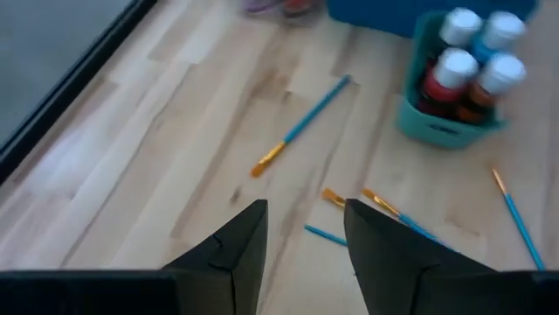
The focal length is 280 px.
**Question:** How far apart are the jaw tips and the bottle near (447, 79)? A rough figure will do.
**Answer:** About 22 cm.

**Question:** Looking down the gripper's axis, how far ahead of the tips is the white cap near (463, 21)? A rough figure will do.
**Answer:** About 20 cm.

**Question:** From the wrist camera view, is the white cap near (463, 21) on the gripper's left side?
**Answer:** No.

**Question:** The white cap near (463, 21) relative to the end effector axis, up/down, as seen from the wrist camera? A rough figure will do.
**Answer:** Up by 9 cm.

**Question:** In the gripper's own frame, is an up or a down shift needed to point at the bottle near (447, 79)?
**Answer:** Up.

